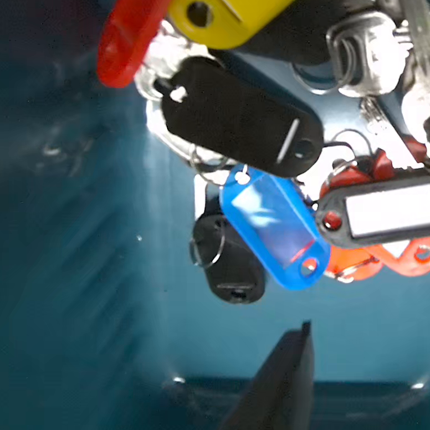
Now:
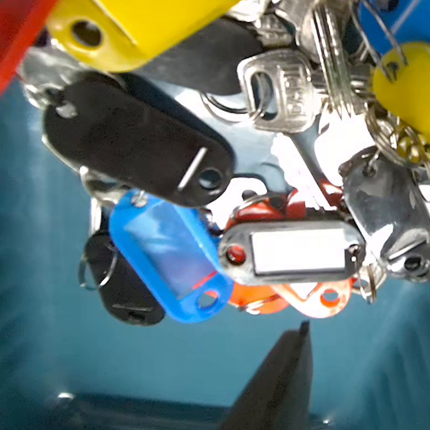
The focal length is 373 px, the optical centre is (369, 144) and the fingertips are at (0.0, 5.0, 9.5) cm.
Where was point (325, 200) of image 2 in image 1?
[412, 158]
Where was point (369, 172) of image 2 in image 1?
out of view
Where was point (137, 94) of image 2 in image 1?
[236, 73]
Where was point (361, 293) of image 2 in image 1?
out of view
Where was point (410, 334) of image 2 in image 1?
out of view
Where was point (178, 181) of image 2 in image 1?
[276, 154]
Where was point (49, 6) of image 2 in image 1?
out of view
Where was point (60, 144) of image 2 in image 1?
[174, 128]
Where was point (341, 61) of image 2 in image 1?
[423, 15]
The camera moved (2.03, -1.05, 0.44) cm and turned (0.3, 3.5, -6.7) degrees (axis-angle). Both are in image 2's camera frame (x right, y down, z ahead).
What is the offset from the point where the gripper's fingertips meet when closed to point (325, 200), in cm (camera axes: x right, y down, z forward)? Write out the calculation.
In image 1: (412, 158)
Lens distortion: small
Without the rotation = (412, 158) rotated by (-0.3, -3.5, 6.7) degrees = (387, 163)
Disparity in x = 387 − 325 = 62 px
Pixels from centre = 387 − 369 = 18 px
Depth = (focal length × move right − pixels from centre × move ahead) / disparity = (373 × 2.03 − 18 × 0.44) / 62 = (757.19 − 7.92) / 62 = 749.27 / 62 = 12.1 cm
Right of the camera = (x − centre x) × depth / focal length = (325 − 369) × 12.1 / 373 = -1.4 cm
Down from the camera = (y − centre y) × depth / focal length = (200 − 144) × 12.1 / 373 = 1.8 cm
From the fingertips = (right, down, depth) − fingertips = (-1.4, 1.8, 12.1) − (0.0, 5.0, 9.5) = (-1.4, -3.2, 2.6) cm
Would the fingertips close on that exact spot? no
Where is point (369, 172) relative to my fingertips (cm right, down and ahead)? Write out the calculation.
In image 1: out of view, so can't triangulate
Depth by eye ≈ 11.3 cm
Right of the camera = (x − centre x) × depth / focal length = (369 − 369) × 11.3 / 373 = 0.0 cm
Down from the camera = (y − centre y) × depth / focal length = (172 − 144) × 11.3 / 373 = 0.8 cm
From the fingertips = (right, down, depth) − fingertips = (0.0, 0.8, 11.3) − (0.0, 5.0, 9.5) = (0.0, -4.2, 1.8) cm
Would the fingertips close on that exact spot? no
